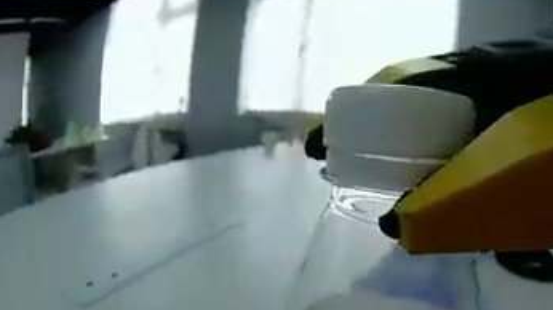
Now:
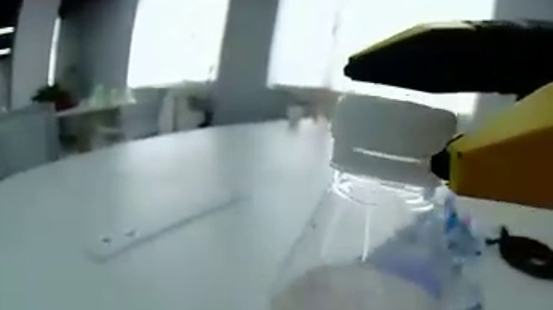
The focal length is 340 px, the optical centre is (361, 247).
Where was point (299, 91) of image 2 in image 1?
[271, 116]
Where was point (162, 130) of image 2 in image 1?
[137, 165]
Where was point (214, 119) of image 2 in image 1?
[189, 150]
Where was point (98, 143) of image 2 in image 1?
[75, 182]
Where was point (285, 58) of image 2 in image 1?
[254, 83]
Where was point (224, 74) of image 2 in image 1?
[195, 104]
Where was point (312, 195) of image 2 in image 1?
[297, 220]
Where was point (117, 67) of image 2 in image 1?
[89, 104]
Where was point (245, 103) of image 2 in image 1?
[218, 132]
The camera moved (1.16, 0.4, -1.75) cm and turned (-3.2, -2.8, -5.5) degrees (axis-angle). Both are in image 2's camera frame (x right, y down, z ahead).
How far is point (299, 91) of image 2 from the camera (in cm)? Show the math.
Match in image 1: (271, 116)
Lens distortion: too large to triangulate
Estimated depth ≈ 258.6 cm
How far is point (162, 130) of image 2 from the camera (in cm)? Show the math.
Match in image 1: (137, 165)
Lens distortion: too large to triangulate
Estimated depth ≈ 247.9 cm
